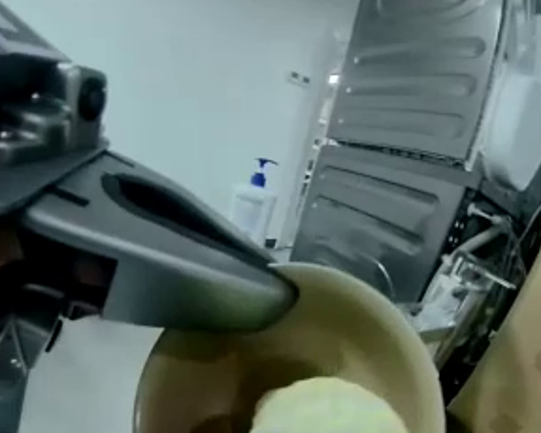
> Compute the depth of the tan bowl at (315, 364) in camera coordinates. Measure in mm.
112
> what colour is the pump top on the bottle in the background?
dark blue
> Is the camera more than 1000 millimeters away from point (142, 98)?
Yes
> Find the depth of point (459, 326). Measure in mm.
220
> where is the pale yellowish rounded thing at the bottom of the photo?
it's inside the tan bowl.
> Please report the distance between the lens and point (308, 46). Measure in mm.
2305
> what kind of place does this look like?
it looks like an indoor room with a plain pale wall and grey metal panels in the background.
